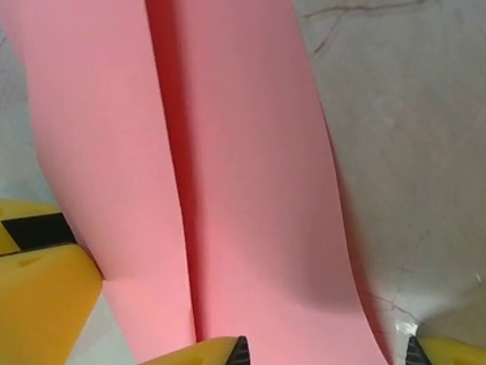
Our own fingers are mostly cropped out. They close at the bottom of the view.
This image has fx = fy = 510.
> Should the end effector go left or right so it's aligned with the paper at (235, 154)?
left
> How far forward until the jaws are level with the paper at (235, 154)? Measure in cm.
2.0 cm
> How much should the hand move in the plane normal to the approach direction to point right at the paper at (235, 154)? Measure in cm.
1.8 cm to the left, then 3.2 cm up
